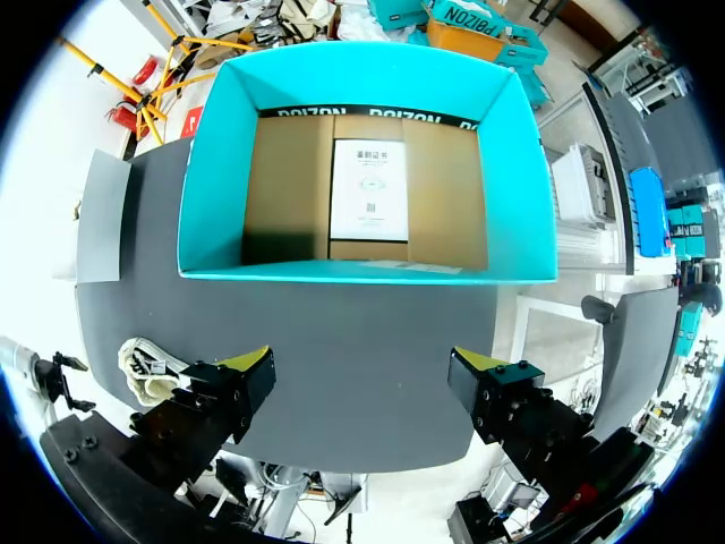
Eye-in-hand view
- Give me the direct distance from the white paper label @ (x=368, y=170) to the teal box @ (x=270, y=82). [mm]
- 213 mm
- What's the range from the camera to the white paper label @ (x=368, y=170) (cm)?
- 34.8 cm
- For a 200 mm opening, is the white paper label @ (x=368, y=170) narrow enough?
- yes
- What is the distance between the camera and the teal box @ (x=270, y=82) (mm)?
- 251 mm
